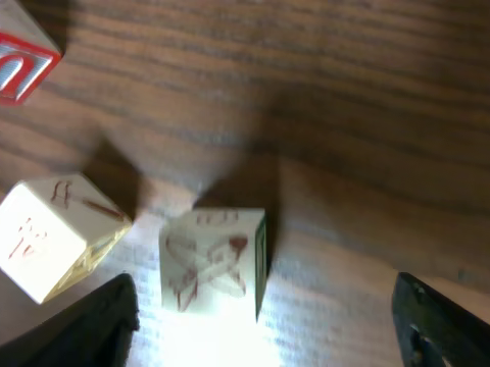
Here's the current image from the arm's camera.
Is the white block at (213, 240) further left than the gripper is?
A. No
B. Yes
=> B
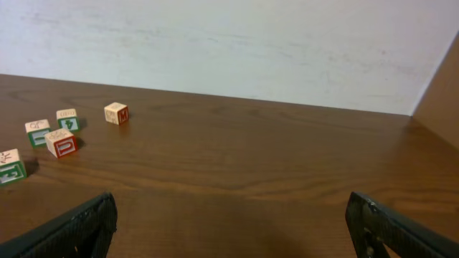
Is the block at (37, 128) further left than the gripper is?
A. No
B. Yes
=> B
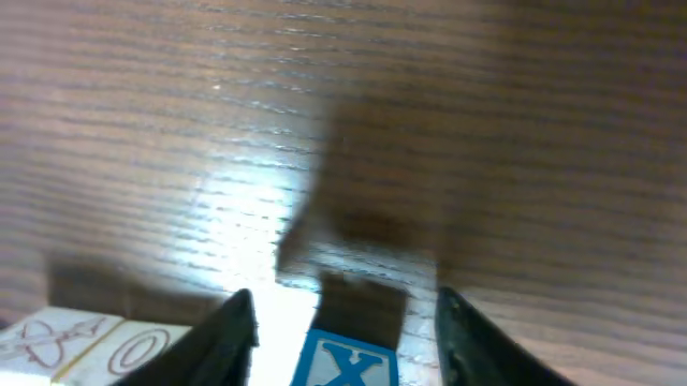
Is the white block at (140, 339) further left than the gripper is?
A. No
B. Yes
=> B
